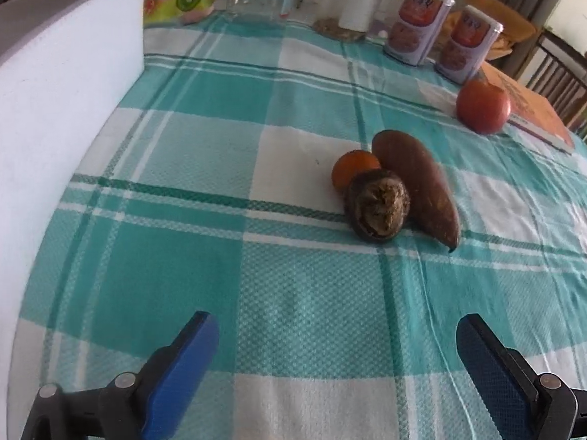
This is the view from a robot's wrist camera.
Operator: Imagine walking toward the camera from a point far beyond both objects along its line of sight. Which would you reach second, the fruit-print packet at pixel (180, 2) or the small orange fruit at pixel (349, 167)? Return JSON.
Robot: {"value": "the small orange fruit"}
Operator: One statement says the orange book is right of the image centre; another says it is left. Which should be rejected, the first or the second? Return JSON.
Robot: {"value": "the second"}
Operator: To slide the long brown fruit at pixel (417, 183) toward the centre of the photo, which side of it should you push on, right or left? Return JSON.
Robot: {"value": "right"}
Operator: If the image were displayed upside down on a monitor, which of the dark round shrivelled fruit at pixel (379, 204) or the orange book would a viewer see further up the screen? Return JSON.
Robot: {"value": "the dark round shrivelled fruit"}
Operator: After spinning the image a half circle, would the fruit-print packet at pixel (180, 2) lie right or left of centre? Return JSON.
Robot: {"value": "right"}
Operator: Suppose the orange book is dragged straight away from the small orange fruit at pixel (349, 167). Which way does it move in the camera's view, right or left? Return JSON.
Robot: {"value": "right"}
